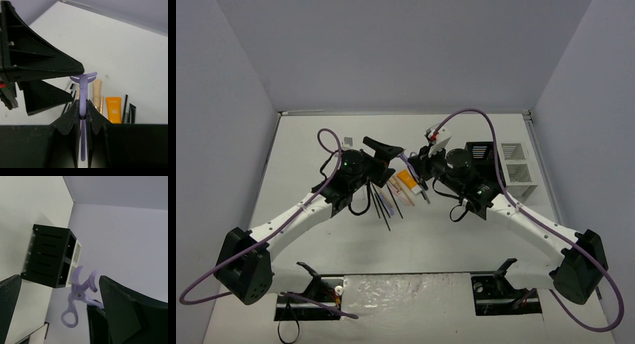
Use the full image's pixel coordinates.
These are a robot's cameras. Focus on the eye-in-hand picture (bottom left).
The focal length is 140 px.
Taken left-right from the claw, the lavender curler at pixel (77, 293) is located 2 cm to the right.
